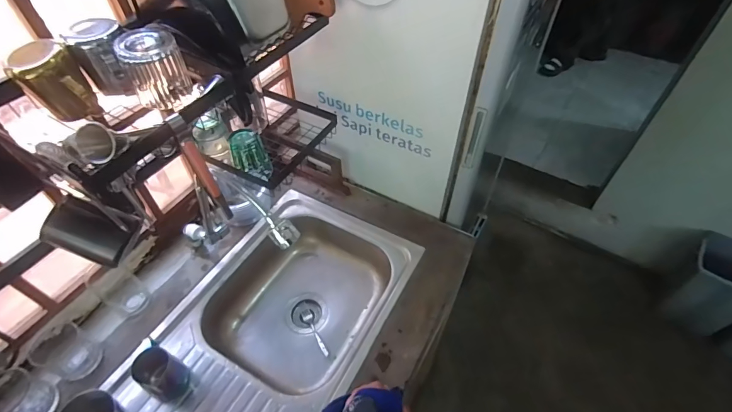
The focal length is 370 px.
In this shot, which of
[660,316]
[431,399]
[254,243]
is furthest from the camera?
[660,316]

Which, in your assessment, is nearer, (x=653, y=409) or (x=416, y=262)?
(x=416, y=262)

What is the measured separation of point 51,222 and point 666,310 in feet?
7.28

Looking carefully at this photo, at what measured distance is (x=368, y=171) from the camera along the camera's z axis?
1035 mm

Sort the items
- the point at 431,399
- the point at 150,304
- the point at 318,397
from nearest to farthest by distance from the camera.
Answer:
the point at 318,397
the point at 150,304
the point at 431,399

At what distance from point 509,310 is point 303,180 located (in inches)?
45.99

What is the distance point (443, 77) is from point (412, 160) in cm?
23.8

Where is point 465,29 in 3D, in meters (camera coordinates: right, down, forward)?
(0.173, -0.306, 0.647)

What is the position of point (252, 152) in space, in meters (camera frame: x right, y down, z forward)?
(-0.236, -0.112, 0.774)

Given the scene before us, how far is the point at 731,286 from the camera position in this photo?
1.46 m

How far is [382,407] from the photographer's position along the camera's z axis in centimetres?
50.0

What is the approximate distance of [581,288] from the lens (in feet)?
5.92

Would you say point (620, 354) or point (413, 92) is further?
point (620, 354)

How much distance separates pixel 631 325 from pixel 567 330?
0.30 meters

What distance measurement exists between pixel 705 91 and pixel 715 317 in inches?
37.27

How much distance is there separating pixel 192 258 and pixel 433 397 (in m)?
1.01

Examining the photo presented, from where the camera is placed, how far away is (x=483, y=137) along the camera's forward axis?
0.78m

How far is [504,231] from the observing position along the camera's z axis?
6.613 ft

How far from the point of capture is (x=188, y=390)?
753 mm

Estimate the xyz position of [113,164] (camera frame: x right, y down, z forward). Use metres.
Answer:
(-0.302, -0.050, 0.447)

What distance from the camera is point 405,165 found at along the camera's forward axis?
3.098 feet

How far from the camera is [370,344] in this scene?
782mm

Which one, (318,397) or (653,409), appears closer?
(318,397)
